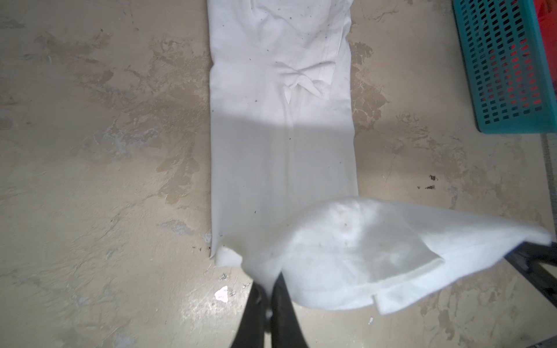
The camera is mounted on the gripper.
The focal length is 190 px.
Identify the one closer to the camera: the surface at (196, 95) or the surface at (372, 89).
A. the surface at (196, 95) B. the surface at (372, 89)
A. the surface at (196, 95)
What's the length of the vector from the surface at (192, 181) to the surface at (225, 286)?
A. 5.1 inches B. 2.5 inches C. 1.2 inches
A. 5.1 inches
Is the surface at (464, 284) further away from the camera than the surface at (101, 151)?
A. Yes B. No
A. Yes
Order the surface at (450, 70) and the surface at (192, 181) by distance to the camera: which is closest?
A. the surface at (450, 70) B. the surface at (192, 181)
B. the surface at (192, 181)
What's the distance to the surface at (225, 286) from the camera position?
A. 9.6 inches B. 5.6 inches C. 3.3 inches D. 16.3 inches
A. 9.6 inches
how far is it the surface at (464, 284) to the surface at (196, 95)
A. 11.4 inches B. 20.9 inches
B. 20.9 inches
